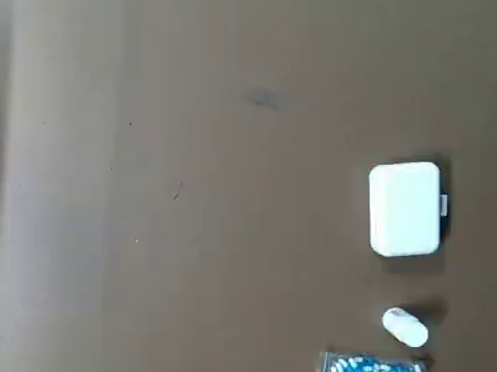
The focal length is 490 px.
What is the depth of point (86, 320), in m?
0.609
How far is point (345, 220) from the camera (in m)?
0.592
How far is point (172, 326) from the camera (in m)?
0.610
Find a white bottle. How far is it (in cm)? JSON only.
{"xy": [401, 325], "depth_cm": 57.5}
